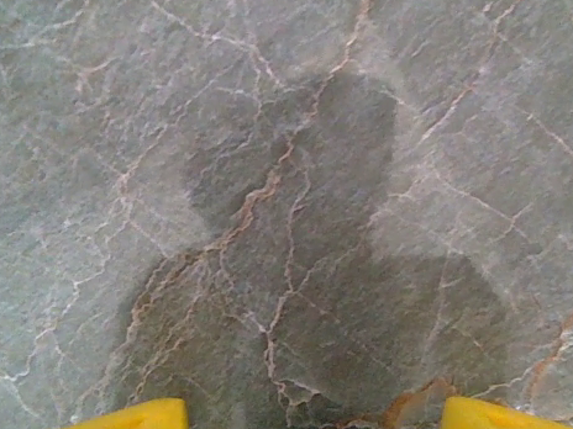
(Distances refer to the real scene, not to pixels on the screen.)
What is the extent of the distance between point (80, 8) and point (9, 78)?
18 mm

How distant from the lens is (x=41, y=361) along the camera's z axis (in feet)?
0.313

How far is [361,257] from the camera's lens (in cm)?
8.9

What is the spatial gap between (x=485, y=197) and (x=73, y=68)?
7.7 cm

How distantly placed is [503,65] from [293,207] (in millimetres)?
44

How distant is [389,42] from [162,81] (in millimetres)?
40

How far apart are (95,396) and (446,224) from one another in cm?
7.6

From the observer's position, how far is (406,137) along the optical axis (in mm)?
86

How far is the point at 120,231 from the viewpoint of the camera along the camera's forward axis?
9.1 cm

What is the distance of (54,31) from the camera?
0.282ft

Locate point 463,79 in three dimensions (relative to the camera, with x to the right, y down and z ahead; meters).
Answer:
(0.031, -0.024, 0.084)

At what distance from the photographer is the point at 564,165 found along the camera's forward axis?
85 millimetres

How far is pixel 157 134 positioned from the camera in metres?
0.088

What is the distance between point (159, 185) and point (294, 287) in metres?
0.031

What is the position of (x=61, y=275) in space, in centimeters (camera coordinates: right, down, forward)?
(-4.2, 1.2, 9.2)

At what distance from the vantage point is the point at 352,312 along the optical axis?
9.1 centimetres

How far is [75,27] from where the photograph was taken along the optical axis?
86mm

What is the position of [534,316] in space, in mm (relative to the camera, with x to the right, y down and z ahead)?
(48, 20, 90)
